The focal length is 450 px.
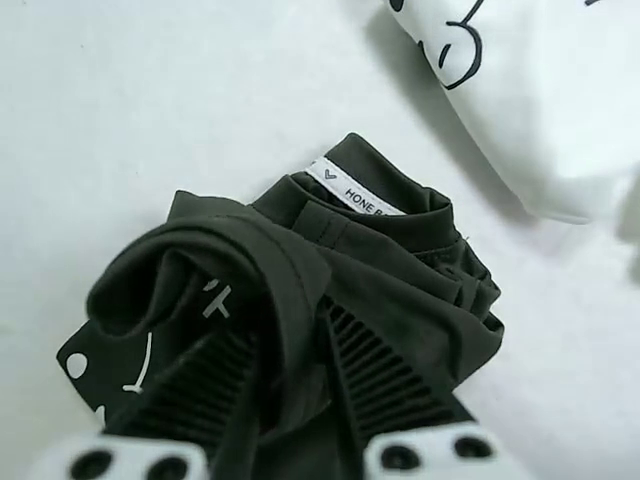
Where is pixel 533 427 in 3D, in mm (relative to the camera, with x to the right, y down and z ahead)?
(94, 82, 199)

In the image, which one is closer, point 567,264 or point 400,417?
point 400,417

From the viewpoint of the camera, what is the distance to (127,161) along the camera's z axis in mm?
221

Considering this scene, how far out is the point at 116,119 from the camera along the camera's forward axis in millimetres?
223

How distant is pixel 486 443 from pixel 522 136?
142mm

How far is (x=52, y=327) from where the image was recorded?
21.7cm

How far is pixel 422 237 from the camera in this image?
0.187 m

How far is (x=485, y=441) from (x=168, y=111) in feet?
0.663

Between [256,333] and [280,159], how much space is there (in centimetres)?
12.4

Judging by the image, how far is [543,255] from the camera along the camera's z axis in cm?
20.5

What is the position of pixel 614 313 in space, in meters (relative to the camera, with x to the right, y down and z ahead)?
(0.131, 0.033, 0.201)

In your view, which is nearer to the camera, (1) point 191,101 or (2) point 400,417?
(2) point 400,417

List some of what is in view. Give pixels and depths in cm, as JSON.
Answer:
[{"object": "white shirt", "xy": [530, 90], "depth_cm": 18.2}, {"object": "dark shirt", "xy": [400, 271], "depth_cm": 17.9}]

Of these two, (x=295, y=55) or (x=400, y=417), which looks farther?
(x=295, y=55)

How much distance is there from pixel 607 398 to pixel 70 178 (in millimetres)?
269

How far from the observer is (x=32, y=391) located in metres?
0.215

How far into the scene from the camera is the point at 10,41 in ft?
0.761

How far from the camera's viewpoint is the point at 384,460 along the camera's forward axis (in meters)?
0.074
